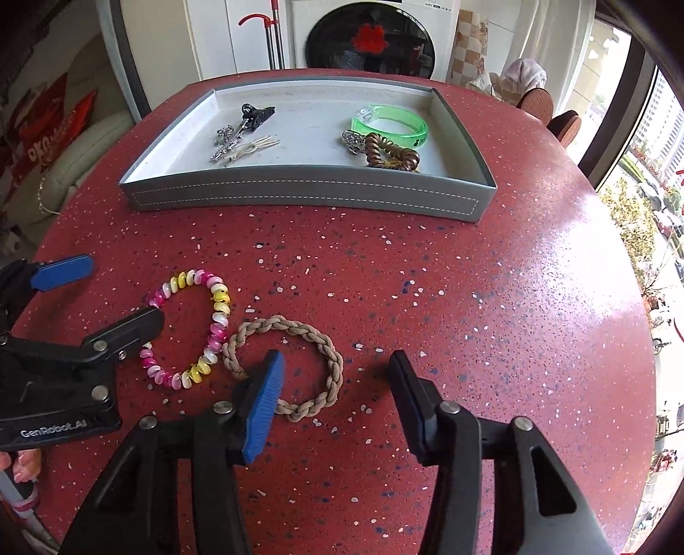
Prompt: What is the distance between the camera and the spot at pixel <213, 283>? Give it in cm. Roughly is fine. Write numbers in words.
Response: fourteen centimetres

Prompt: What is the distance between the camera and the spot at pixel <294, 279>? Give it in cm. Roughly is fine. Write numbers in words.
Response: fifteen centimetres

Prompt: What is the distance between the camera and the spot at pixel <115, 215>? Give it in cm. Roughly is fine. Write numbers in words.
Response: eighteen centimetres

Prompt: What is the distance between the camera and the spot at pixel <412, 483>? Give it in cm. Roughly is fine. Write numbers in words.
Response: ten centimetres

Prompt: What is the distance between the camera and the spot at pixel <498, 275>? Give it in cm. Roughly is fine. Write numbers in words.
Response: fifteen centimetres

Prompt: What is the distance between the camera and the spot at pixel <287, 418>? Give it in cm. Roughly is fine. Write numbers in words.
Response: eleven centimetres

